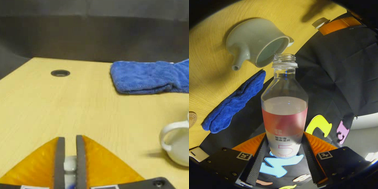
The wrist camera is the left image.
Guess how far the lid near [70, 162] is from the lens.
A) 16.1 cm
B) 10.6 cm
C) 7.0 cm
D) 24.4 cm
B
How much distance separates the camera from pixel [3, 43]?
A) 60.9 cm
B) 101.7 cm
A
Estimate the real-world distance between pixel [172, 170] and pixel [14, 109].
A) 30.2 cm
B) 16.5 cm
A
